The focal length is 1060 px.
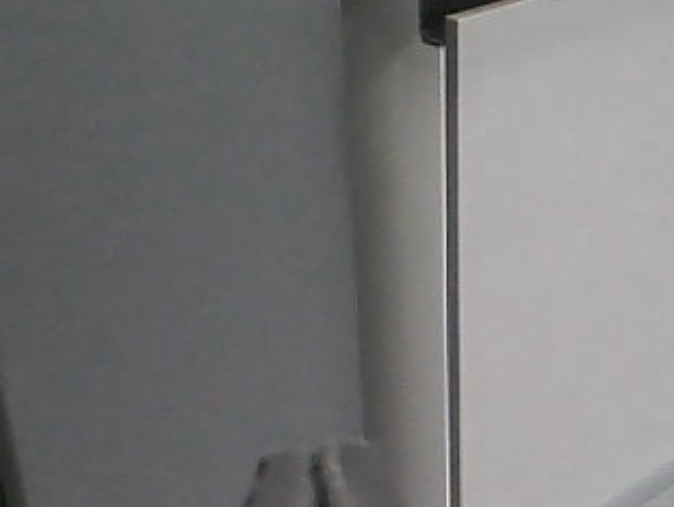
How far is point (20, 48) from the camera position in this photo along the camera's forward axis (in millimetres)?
603

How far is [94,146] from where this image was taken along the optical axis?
2.152ft

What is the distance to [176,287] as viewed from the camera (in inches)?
28.86

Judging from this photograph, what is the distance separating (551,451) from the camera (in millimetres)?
1268

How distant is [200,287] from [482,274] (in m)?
0.405

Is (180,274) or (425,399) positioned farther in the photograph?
(425,399)

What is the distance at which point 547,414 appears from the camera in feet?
4.069

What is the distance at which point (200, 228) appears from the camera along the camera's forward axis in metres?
0.736

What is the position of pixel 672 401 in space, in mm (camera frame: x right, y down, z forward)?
(446, 197, 1427)

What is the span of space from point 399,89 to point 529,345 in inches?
13.67

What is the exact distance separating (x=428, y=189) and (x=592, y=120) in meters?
0.218

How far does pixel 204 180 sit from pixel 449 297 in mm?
396

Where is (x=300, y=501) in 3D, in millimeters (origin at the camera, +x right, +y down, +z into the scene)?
(-3, 23, 100)

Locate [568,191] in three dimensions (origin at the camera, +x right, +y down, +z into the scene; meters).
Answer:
(0.246, -0.066, 1.127)

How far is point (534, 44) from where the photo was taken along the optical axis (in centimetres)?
101.3

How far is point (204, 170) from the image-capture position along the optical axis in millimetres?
727

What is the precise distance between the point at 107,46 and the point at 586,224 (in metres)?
0.675

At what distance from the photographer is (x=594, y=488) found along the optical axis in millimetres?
1361

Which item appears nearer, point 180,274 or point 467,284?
point 180,274

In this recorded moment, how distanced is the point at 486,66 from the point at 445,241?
17.0cm
